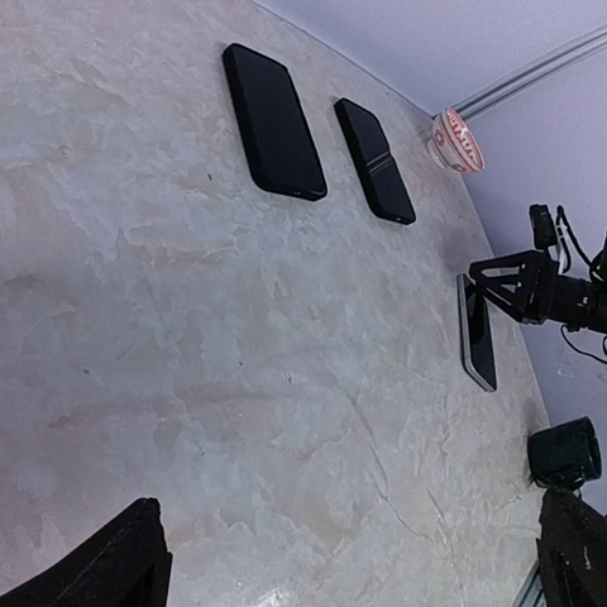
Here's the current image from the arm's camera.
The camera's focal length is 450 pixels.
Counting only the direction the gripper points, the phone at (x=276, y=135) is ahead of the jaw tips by 11.5 inches.
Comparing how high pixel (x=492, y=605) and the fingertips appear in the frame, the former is lower.
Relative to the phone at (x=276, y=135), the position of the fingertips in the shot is lower.
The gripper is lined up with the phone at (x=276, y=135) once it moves 2.1 inches left and 2.4 inches up.
